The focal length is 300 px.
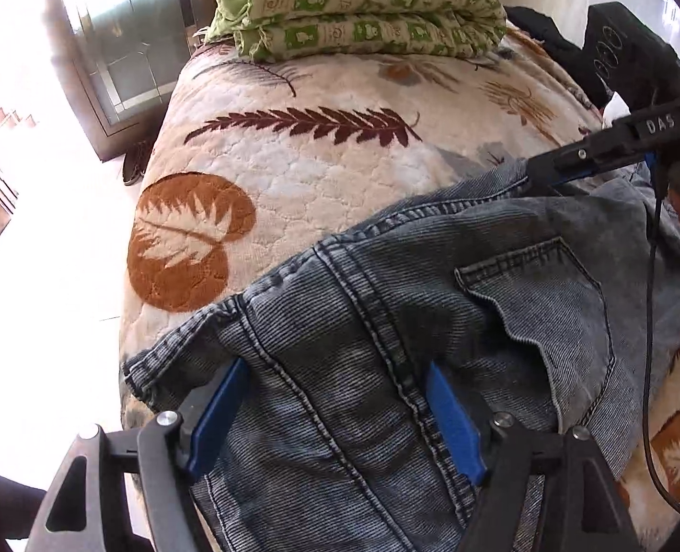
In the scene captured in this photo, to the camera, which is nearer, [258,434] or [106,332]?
[258,434]

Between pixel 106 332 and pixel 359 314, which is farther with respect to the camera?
pixel 106 332

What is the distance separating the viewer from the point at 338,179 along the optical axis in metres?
0.205

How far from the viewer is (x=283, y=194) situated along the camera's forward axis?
196mm

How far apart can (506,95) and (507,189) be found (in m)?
0.297

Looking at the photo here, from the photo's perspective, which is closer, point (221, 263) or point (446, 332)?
point (446, 332)

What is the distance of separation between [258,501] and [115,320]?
2.336 feet

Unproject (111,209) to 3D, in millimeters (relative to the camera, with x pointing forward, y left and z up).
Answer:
(763, 776, 232)

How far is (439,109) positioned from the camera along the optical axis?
27.1 centimetres

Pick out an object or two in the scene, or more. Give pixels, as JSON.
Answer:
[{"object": "folded green-and-white blanket", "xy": [361, 14]}]

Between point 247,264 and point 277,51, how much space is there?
318 mm

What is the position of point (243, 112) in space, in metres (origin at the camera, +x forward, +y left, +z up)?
(0.251, 0.095, 0.164)

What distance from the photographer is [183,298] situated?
16.0cm

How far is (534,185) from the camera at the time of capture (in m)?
0.157

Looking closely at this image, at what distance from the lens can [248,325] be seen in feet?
0.363

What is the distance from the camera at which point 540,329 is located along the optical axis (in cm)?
11.6

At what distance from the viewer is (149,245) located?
185 mm

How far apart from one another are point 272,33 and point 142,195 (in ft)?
0.847
